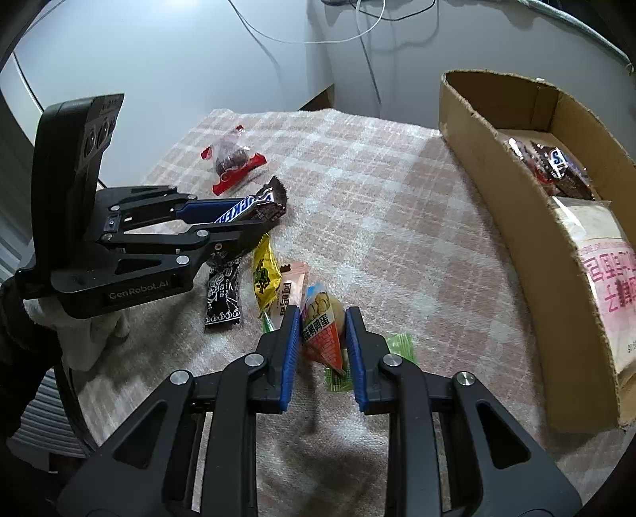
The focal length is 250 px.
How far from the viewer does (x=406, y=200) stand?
159 mm

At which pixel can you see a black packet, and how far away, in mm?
[223,296], 144 mm

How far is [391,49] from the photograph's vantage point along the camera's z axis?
0.415m

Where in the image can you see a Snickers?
[557,163]

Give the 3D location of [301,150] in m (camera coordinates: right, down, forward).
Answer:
(-0.017, -0.094, 0.216)

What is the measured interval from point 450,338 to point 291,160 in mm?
189

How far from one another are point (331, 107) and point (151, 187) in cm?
66.8

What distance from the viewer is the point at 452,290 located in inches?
4.75

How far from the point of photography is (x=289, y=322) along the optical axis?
0.336 feet

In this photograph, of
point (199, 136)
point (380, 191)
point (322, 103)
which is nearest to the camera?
point (380, 191)

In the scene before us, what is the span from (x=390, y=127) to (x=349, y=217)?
4.60 inches

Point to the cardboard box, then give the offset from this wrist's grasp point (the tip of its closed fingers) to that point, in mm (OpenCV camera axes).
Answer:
(517, 223), offset (104, -51, -31)

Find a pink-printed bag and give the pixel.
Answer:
(608, 275)

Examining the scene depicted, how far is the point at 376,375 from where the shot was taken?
0.072 m

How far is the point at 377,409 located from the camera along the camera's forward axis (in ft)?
0.207

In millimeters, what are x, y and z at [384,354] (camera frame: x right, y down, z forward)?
(24, 38, 82)

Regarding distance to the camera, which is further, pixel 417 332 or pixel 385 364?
pixel 417 332

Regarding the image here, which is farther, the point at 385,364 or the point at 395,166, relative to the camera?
the point at 395,166

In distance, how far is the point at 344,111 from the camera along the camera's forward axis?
0.668 m

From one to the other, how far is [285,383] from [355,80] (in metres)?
0.710

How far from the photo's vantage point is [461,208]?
14.5 cm

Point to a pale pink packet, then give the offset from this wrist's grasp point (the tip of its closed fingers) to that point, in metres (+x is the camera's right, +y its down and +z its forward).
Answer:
(288, 290), offset (-0.017, -0.015, -0.001)
